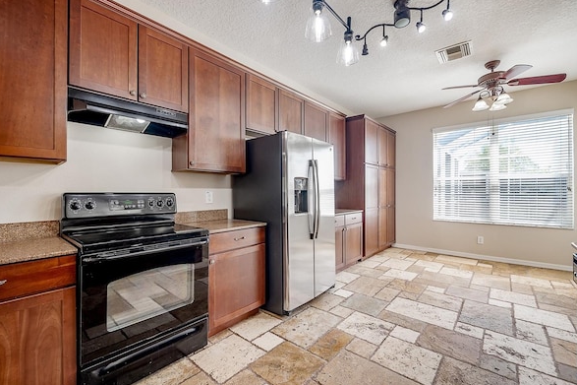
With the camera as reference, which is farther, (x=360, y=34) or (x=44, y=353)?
(x=360, y=34)

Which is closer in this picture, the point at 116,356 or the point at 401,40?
the point at 116,356

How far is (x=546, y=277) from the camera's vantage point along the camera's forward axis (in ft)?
11.6

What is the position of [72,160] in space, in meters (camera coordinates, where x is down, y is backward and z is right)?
(-0.24, -1.97, -1.58)

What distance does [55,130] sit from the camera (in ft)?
5.45

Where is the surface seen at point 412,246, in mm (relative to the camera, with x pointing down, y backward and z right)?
(1079, -5188, 2494)

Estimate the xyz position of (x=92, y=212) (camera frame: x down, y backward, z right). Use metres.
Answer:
(0.14, -1.93, -1.40)

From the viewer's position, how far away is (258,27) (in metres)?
2.49

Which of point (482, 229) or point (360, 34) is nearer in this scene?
point (360, 34)

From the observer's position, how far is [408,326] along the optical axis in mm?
2340

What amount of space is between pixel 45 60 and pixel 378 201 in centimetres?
450

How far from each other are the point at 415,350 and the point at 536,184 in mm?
3763

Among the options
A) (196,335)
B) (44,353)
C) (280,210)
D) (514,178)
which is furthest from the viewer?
(514,178)

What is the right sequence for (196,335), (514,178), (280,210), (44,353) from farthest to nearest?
(514,178) → (280,210) → (196,335) → (44,353)

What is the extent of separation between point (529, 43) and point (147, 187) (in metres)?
4.13

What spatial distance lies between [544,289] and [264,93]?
4.07m

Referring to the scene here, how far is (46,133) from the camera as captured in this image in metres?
1.63

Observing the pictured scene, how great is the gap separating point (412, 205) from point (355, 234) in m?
1.83

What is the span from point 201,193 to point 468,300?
3114mm

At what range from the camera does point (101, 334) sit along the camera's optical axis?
1561mm

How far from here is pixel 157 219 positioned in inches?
90.3

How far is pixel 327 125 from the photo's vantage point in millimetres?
4020

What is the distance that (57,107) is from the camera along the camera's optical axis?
5.46 feet
